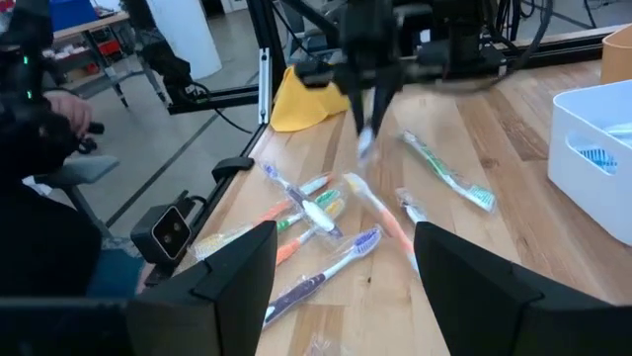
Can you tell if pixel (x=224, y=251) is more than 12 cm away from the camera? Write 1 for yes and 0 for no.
0
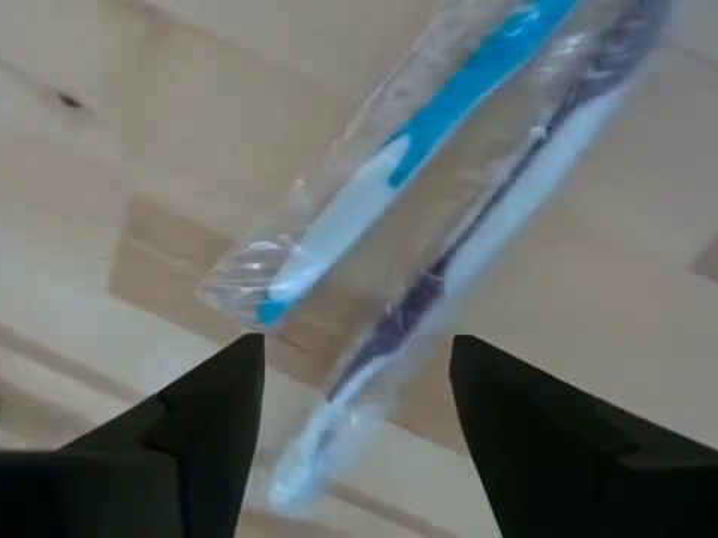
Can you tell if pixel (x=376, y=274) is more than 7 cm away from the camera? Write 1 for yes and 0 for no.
1
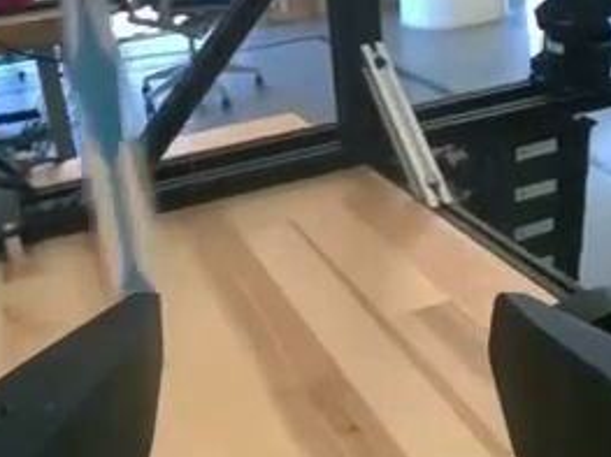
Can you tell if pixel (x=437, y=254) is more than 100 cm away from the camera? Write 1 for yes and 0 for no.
0
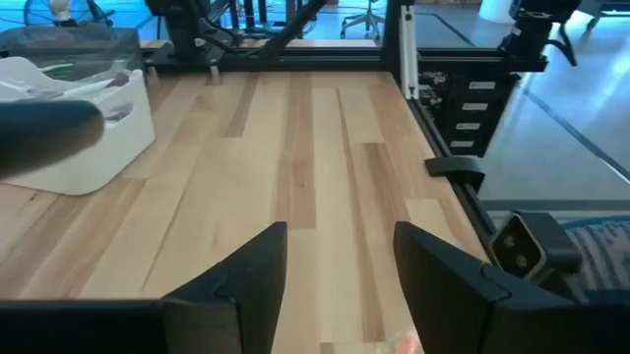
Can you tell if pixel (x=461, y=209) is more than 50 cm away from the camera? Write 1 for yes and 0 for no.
0
